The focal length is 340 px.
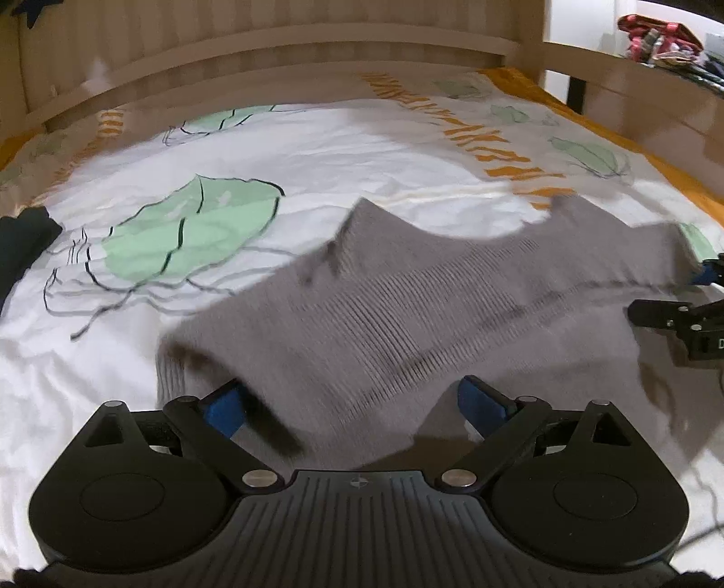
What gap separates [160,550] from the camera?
0.127 feet

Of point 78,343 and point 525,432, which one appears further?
point 78,343

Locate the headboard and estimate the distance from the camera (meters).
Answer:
[271,50], 0.827 meters

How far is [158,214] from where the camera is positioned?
36.4cm

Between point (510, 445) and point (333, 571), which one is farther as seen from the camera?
point (510, 445)

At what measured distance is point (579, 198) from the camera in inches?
9.86

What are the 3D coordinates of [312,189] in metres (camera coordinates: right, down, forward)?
(-0.051, -0.130, 0.364)

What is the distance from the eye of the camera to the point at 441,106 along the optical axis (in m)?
0.666

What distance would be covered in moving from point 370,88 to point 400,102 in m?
0.156

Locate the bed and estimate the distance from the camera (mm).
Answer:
[316, 158], 442 mm

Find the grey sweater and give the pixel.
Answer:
(430, 308)

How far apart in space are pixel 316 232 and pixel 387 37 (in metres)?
0.985

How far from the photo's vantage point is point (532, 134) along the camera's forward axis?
0.527 m

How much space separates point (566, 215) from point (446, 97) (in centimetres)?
71.2

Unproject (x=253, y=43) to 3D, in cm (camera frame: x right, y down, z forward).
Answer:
(-32.4, -81.2, 77.9)

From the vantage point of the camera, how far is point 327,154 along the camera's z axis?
1.483 ft

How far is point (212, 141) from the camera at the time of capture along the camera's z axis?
48.9cm

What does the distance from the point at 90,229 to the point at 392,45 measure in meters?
1.053

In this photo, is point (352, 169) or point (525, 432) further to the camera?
point (352, 169)

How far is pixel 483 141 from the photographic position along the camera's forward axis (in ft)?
1.552
